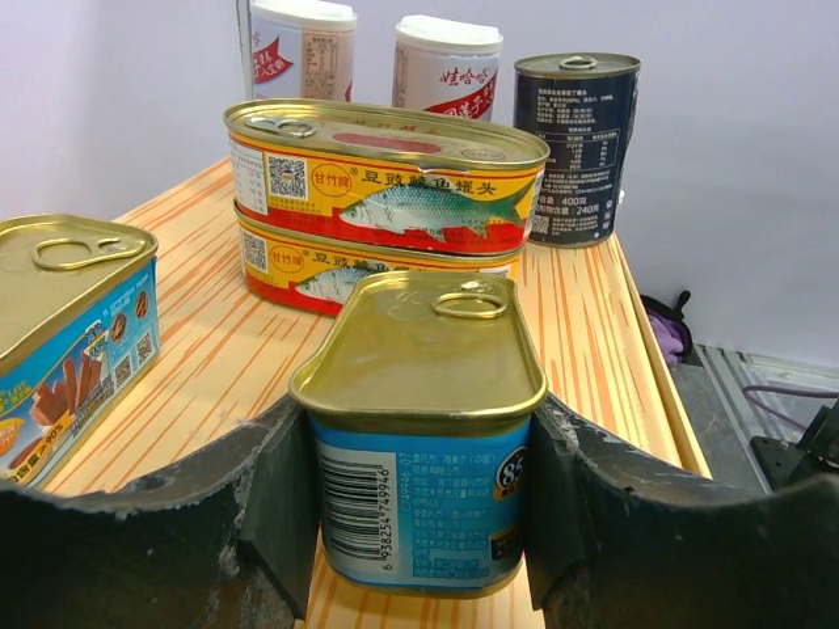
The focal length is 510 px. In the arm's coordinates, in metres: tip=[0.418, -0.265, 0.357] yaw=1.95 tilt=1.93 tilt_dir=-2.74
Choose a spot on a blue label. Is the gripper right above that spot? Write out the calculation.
Blue label: pixel (421, 510)
Where the gripper would land: (419, 379)
Offset right in the picture ~ 0.001 m
Offset up in the picture ~ -0.052 m
Picture right, in the arm's axes = (cos(yaw), sin(yaw)) = (cos(1.95), sin(1.95)) = (-0.370, 0.929)
Picture up, in the arm's axes = (-sin(yaw), cos(yaw)) = (-0.929, -0.370)
Move = offset right * picture right + offset up * picture up = 0.001 * (-0.370, 0.929) + (-0.052) * (-0.929, -0.370) = (0.048, 0.020) m
Goal = tip + move = (0.418, -0.265) + (0.048, 0.020) = (0.466, -0.245) m
Distance to move = sqrt(0.048**2 + 0.020**2) = 0.052 m
Lined up (within 0.02 m)? 0.052 >= 0.02, so no
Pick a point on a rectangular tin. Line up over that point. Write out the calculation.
Rectangular tin: pixel (421, 389)
Where the gripper would land: (419, 379)
Offset right in the picture ~ 0.000 m
Offset up in the picture ~ -0.039 m
Picture right, in the arm's axes = (cos(yaw), sin(yaw)) = (cos(1.95), sin(1.95)) = (-0.370, 0.929)
Picture up, in the arm's axes = (-sin(yaw), cos(yaw)) = (-0.929, -0.370)
Move = offset right * picture right + offset up * picture up = 0.000 * (-0.370, 0.929) + (-0.039) * (-0.929, -0.370) = (0.036, 0.014) m
Goal = tip + move = (0.418, -0.265) + (0.036, 0.014) = (0.454, -0.251) m
Distance to move = sqrt(0.036**2 + 0.014**2) = 0.039 m
Already lined up (within 0.02 m)? 0.039 >= 0.02, so no
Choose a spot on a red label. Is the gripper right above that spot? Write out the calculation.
Red label: pixel (269, 64)
Where the gripper would land: (419, 379)
Offset right in the picture ~ -0.099 m
Offset up in the picture ~ 0.233 m
Picture right, in the arm's axes = (cos(yaw), sin(yaw)) = (cos(1.95), sin(1.95)) = (-0.370, 0.929)
Picture up, in the arm's axes = (-sin(yaw), cos(yaw)) = (-0.929, -0.370)
Move = offset right * picture right + offset up * picture up = -0.099 * (-0.370, 0.929) + 0.233 * (-0.929, -0.370) = (-0.180, -0.178) m
Goal = tip + move = (0.418, -0.265) + (-0.180, -0.178) = (0.238, -0.443) m
Distance to move = sqrt((-0.180)**2 + (-0.178)**2) = 0.253 m
Lined up (within 0.02 m)? 0.253 >= 0.02, so no
